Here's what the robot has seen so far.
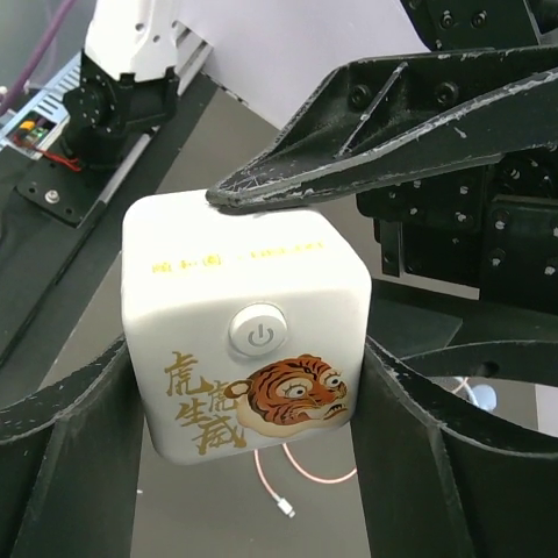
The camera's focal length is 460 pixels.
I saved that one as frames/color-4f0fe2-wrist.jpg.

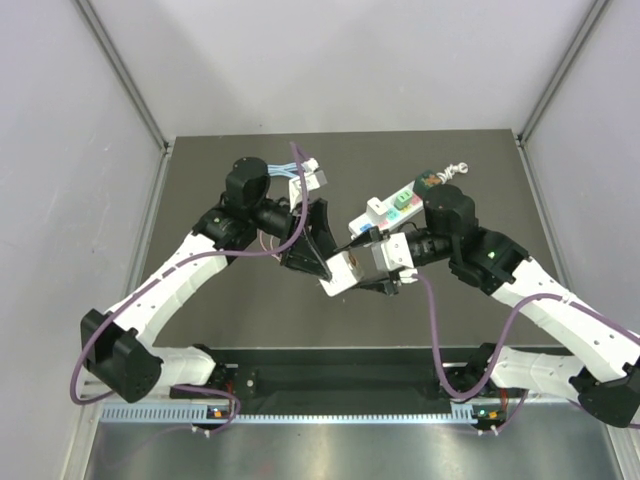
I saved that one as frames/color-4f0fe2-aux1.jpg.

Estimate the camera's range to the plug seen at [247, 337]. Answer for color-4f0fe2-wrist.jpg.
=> About 97 millimetres
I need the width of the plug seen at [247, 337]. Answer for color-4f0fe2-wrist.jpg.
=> About 54 millimetres
